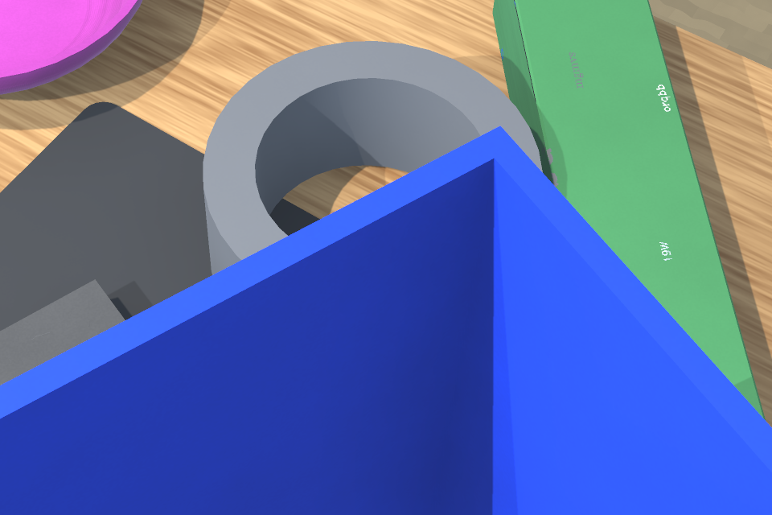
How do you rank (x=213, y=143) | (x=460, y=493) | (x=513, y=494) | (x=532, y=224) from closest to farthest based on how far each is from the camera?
(x=532, y=224) < (x=513, y=494) < (x=460, y=493) < (x=213, y=143)

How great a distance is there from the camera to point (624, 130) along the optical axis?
50.5cm

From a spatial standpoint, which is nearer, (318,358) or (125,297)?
(318,358)

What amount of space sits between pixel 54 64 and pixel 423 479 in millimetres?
229

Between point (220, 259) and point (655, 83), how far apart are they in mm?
164

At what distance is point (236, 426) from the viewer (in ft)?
0.933

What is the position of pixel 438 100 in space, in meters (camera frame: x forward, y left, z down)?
(0.500, -0.018, -0.052)

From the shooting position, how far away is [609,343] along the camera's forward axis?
26.1 centimetres

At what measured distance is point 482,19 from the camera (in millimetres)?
584

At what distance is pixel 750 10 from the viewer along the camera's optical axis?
184.5 centimetres

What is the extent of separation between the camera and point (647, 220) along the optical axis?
0.484 metres

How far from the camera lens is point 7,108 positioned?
21.62 inches

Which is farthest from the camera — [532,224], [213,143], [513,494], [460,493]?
[213,143]

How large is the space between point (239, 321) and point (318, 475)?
3.17 inches

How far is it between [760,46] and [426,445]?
5.103 ft

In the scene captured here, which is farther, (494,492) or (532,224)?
(494,492)

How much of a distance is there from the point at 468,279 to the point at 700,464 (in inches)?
2.58

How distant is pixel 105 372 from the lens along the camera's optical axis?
0.792ft

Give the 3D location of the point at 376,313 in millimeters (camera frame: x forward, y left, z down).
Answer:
(284, 2, 11)

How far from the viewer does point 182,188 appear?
0.531 meters

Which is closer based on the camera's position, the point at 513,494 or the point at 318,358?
the point at 318,358

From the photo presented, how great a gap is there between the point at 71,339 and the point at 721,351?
0.672 ft

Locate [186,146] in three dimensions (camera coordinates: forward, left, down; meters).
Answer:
(0.542, 0.072, -0.040)
